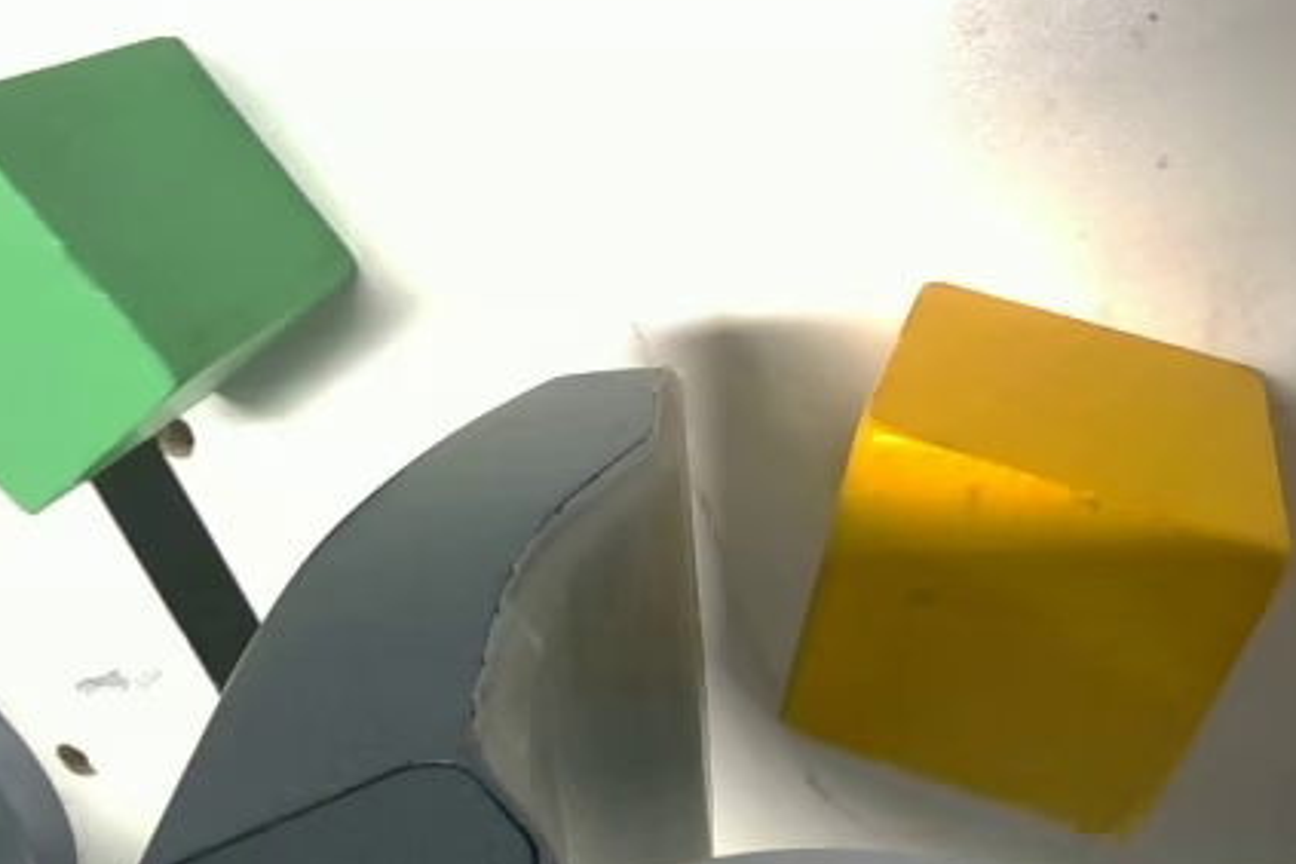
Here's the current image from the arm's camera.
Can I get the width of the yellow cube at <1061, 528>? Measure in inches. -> Close to 1.6 in.
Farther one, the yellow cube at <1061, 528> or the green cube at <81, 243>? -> That's the green cube.
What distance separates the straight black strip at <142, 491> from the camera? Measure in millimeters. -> Around 207 mm.
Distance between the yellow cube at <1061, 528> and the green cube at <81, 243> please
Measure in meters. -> Close to 0.110 m.
